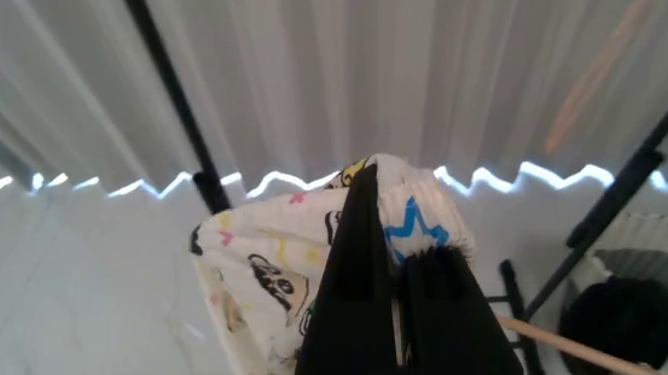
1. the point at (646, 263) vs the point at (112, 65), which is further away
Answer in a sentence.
Seen from the camera, of the point at (646, 263) and the point at (112, 65) the further one is the point at (112, 65).
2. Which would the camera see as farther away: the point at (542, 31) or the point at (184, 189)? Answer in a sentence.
Between the point at (184, 189) and the point at (542, 31), the one that lies farther from the camera is the point at (184, 189).
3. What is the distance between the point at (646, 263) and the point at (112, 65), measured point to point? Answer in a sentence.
The point at (112, 65) lies at a distance from the point at (646, 263) of about 1593 millimetres.
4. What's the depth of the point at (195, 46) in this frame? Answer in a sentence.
From the lens, the point at (195, 46) is about 1107 millimetres away.
